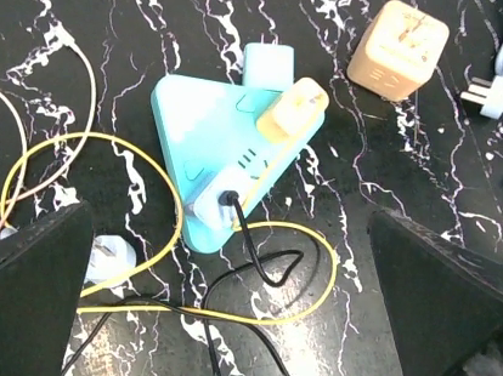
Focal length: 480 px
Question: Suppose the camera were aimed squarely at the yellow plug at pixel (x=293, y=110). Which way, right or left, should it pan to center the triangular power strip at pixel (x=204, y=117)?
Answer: Left.

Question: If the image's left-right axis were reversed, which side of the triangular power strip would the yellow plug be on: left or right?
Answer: Left.

